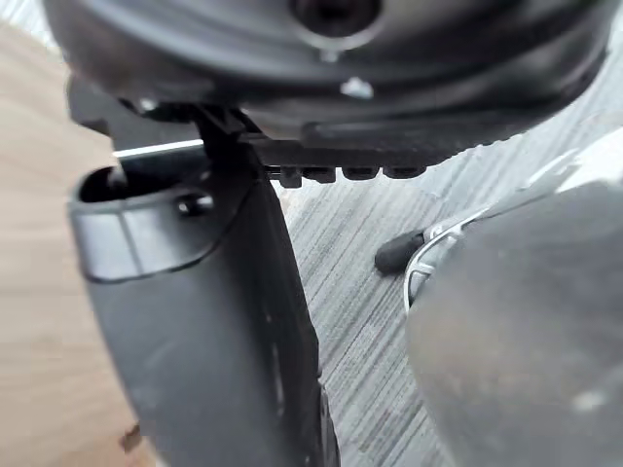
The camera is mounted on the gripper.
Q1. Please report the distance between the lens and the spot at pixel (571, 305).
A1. 0.097 meters

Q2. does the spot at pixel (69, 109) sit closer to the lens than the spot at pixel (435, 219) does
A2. yes

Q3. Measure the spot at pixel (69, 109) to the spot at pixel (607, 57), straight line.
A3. 0.805 meters

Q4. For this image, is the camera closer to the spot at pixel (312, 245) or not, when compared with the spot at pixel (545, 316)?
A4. no

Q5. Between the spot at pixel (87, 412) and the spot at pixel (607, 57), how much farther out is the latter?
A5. 0.147 meters

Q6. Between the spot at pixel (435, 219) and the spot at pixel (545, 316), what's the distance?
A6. 0.492 meters

